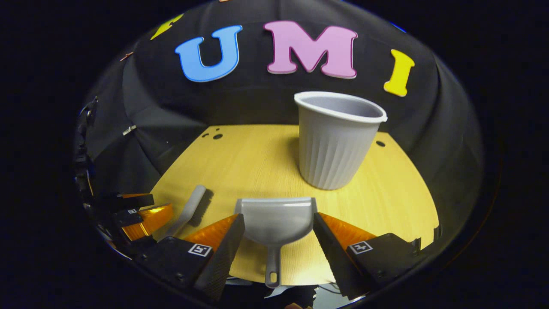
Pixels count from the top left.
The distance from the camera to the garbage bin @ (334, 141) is twenty-three centimetres.
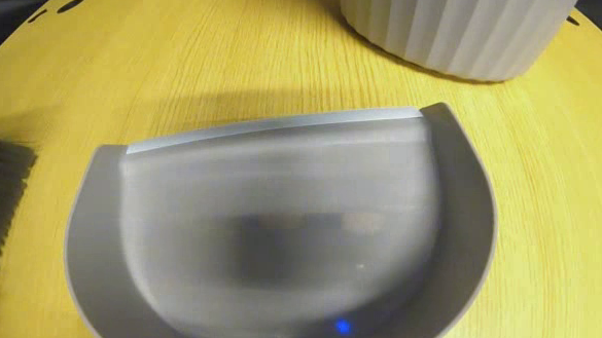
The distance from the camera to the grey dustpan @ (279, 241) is fifteen centimetres.
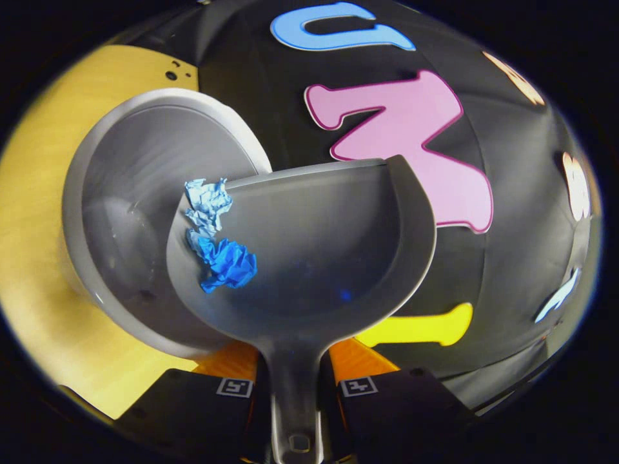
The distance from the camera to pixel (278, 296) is fifteen centimetres.
